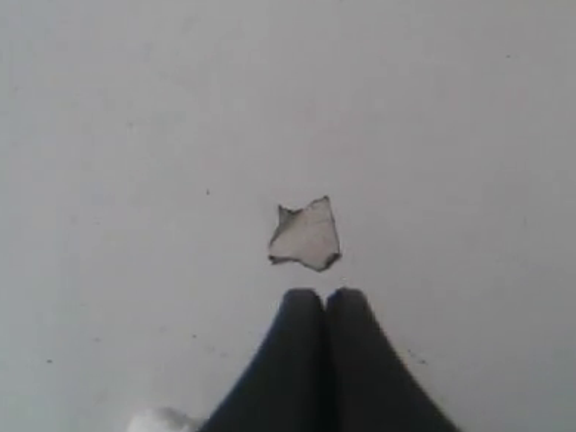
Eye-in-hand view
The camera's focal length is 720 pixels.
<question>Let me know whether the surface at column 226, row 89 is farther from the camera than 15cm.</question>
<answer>Yep</answer>
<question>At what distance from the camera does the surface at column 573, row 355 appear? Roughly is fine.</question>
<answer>Approximately 22cm</answer>
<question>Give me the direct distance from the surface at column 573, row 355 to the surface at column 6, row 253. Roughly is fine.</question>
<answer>Approximately 16cm</answer>
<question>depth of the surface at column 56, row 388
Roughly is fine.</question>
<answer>Approximately 19cm</answer>
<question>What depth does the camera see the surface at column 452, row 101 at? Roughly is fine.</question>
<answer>Approximately 24cm</answer>
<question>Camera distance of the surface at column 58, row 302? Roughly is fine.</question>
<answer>Approximately 20cm</answer>
